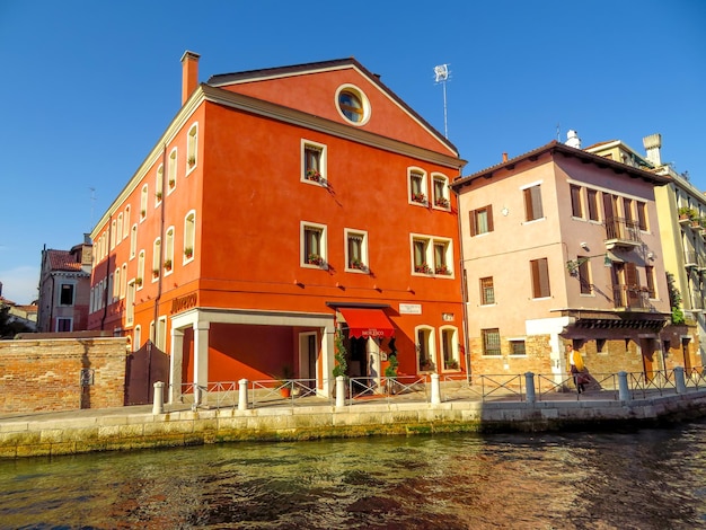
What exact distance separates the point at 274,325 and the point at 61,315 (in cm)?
2693

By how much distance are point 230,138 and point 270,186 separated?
6.95 ft

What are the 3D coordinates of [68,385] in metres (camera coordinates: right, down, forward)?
(-8.56, 3.61, 15.09)

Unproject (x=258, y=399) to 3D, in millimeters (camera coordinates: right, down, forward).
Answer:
(-3078, 4405, 16406)

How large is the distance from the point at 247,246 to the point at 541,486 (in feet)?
38.2

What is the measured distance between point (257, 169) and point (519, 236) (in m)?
10.9

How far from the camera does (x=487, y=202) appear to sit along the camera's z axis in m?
22.3

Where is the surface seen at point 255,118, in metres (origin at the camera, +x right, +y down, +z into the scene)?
(-3.51, -5.25, 18.05)

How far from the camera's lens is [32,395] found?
14.7 metres

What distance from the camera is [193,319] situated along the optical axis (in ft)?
52.1

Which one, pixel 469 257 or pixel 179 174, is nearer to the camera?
pixel 179 174

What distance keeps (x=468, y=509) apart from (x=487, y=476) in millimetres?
2042

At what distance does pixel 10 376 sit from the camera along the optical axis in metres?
14.4

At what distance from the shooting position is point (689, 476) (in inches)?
377

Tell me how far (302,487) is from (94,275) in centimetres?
3141

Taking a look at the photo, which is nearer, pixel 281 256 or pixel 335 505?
pixel 335 505

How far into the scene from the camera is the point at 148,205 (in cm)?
2364

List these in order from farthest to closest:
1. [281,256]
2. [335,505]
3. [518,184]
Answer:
[518,184] → [281,256] → [335,505]

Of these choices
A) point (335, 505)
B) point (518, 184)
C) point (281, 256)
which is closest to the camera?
point (335, 505)

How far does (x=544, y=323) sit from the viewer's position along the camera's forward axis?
19234mm

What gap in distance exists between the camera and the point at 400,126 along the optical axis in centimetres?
2241

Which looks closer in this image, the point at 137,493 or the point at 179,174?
the point at 137,493

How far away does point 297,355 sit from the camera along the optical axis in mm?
19078
